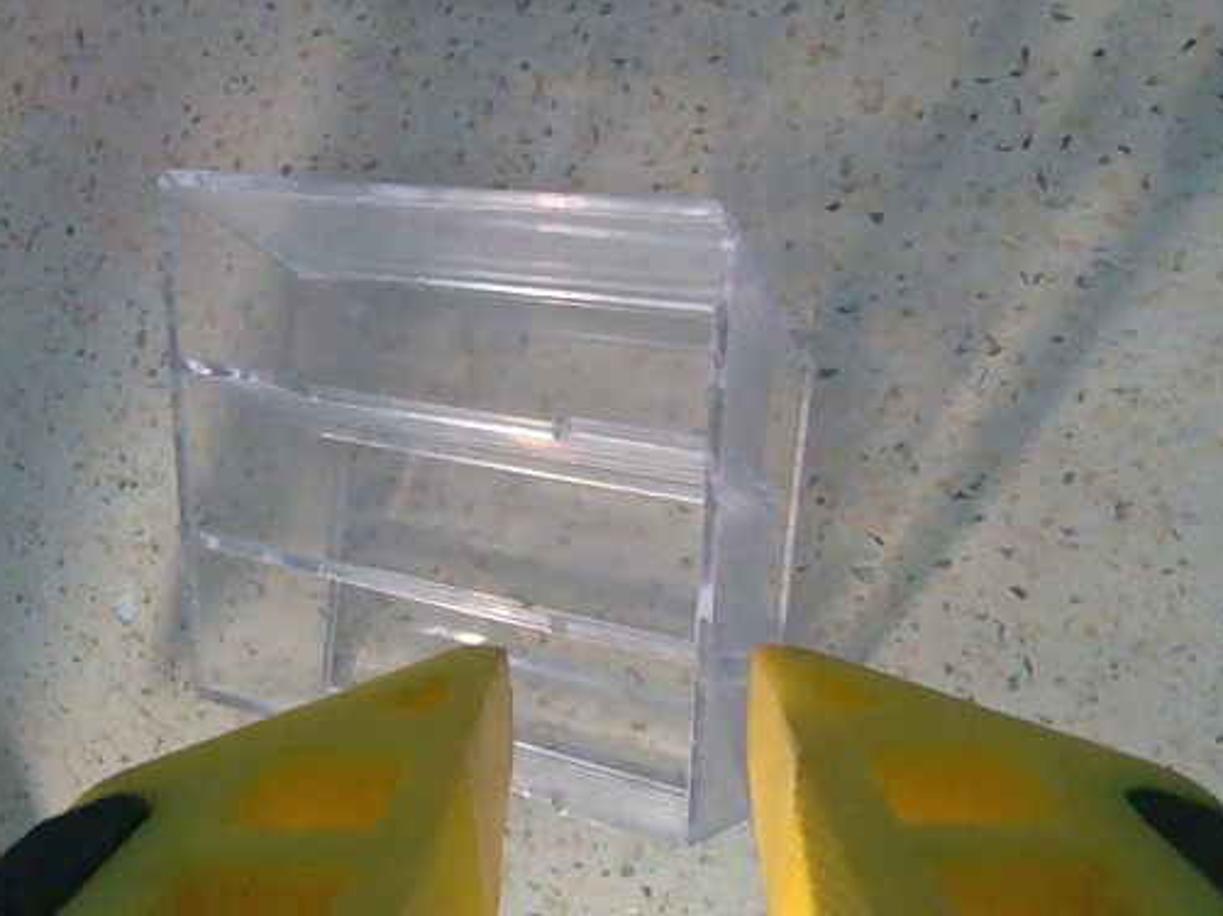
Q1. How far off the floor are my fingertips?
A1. I'd estimate 10 centimeters.

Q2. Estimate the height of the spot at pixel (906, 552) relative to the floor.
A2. It's 0 centimeters up.

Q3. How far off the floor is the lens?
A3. The camera is at 19 centimeters.

